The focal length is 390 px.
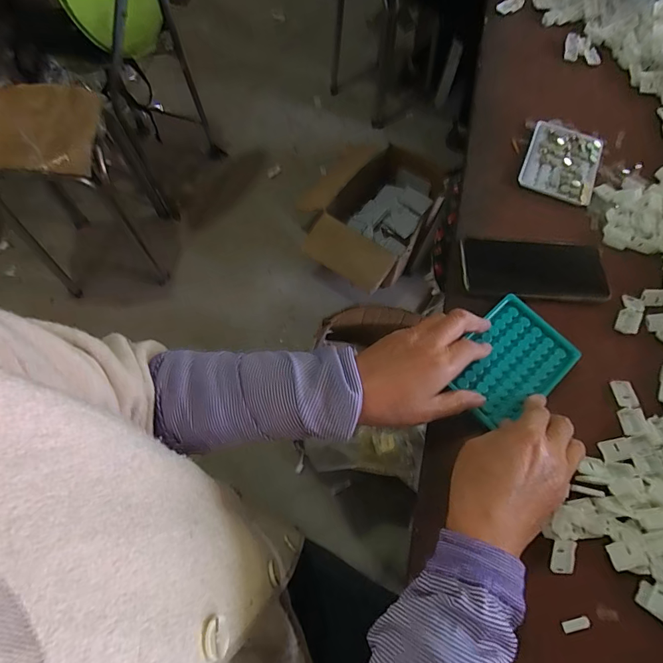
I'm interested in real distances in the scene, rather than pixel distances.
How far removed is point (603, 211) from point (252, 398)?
0.50 metres

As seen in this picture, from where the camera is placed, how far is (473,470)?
30.0 centimetres

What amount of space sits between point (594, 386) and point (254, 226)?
52.82 inches

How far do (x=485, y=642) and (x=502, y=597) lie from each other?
0.03 meters

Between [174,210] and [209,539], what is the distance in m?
1.49

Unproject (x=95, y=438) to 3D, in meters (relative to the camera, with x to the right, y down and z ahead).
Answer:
(-0.132, 0.060, 0.220)

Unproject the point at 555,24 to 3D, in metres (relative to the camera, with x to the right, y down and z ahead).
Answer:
(0.399, -0.546, 0.699)

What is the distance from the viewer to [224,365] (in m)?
0.36

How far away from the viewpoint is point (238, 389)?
0.34m

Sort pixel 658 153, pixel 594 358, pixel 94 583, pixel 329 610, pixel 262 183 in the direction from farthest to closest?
pixel 262 183
pixel 658 153
pixel 329 610
pixel 594 358
pixel 94 583

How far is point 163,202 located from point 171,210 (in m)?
0.04

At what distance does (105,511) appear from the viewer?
0.680 feet

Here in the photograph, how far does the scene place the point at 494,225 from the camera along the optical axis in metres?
0.50

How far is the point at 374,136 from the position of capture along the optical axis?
1.74m

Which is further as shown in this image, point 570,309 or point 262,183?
point 262,183

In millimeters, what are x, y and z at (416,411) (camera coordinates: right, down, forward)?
(73, 68, 335)

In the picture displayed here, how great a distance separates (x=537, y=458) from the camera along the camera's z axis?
29.2 centimetres

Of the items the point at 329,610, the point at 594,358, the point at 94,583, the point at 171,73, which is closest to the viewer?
the point at 94,583

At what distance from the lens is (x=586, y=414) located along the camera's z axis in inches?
15.89

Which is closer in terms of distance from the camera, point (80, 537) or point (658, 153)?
point (80, 537)

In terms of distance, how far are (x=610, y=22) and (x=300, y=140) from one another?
1.31m

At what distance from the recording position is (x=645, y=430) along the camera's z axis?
15.44 inches

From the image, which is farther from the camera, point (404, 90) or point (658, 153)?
point (404, 90)
